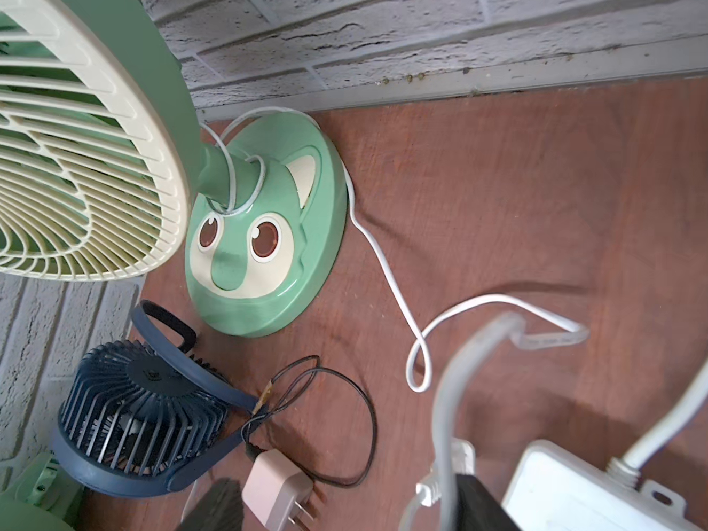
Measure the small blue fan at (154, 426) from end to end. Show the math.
Real size ~ 13.0 cm
Edge pixels: (85, 354), (200, 474)
Size in the image = sqrt((200 - 85)**2 + (474 - 354)**2) = 166 px
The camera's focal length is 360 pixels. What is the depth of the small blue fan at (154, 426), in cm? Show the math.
Distance from the camera = focal length * real size / size in the image = 360 * 13.0 / 166 = 28.2 cm
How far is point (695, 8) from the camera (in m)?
0.196
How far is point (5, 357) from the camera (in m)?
0.471
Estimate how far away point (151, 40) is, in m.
0.169
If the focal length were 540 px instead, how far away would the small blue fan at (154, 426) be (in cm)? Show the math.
Distance from the camera = focal length * real size / size in the image = 540 * 13.0 / 166 = 42.3 cm
